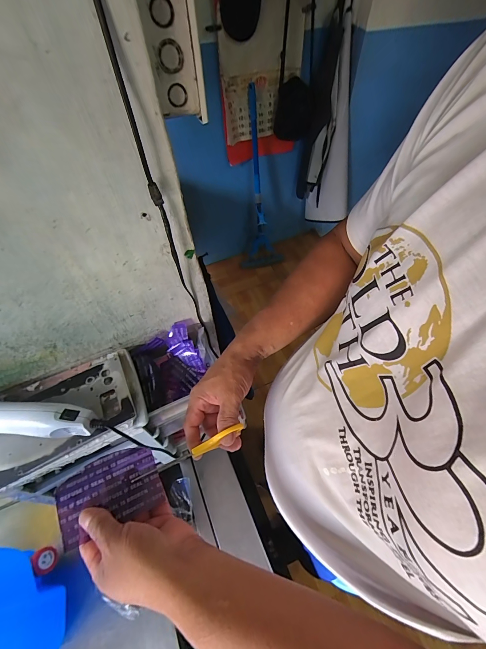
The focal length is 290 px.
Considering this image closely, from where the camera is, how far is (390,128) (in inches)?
54.43

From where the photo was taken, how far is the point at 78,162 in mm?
293

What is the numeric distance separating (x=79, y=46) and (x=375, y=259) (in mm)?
286

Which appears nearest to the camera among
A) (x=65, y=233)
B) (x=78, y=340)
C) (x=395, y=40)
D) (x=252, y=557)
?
(x=65, y=233)

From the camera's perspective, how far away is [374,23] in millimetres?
1076

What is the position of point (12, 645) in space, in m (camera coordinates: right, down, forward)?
(-0.300, 0.422, 0.398)

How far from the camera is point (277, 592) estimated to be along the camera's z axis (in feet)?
0.797

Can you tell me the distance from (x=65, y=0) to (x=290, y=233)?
5.272ft

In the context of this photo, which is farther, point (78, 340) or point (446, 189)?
point (78, 340)

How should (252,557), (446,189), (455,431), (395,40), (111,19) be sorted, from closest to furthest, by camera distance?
(455,431) → (446,189) → (111,19) → (252,557) → (395,40)

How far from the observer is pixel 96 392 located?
1.540ft

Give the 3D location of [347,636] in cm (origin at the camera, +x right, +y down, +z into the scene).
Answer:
(8.1, 23.8, 21.5)

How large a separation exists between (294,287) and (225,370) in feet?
0.465

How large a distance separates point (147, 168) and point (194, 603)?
0.402 m

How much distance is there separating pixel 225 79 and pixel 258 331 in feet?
3.917

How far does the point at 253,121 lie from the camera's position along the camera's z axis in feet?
4.078

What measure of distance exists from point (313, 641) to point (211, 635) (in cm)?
7.5

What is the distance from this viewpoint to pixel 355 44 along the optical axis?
3.651 feet

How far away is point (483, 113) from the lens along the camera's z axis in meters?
0.170

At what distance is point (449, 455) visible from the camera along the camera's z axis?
0.148 m

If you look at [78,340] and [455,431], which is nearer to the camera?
[455,431]

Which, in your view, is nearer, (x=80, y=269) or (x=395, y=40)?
(x=80, y=269)

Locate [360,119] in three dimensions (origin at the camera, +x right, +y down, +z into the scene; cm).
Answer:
(56.3, -96.8, 132.3)
